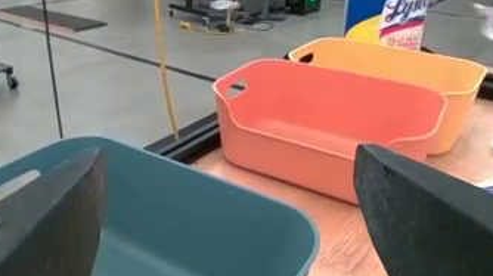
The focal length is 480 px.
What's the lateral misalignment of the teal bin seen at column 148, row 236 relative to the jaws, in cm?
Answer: Left: 3.6 cm.
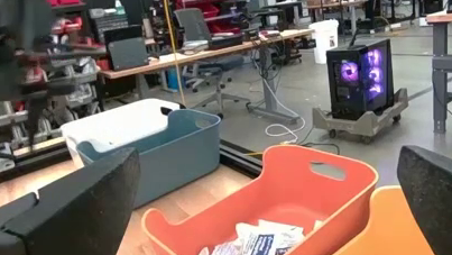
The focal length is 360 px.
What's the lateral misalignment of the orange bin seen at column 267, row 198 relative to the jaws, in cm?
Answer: Right: 3.2 cm.
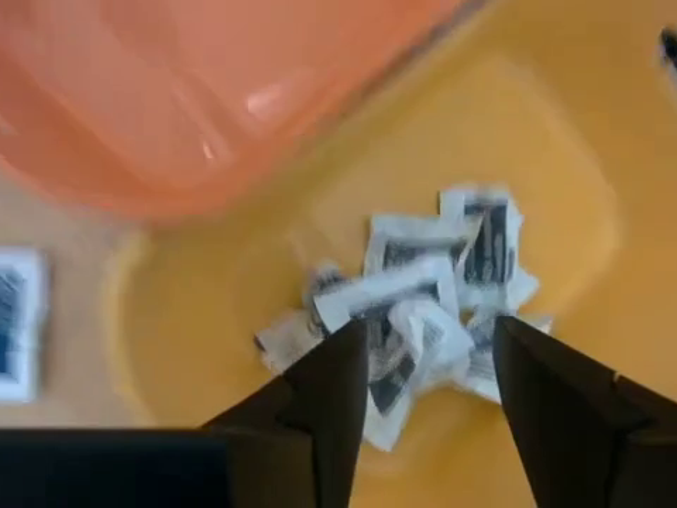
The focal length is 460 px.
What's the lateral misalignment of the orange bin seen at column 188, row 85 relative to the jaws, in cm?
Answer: Left: 8.2 cm.
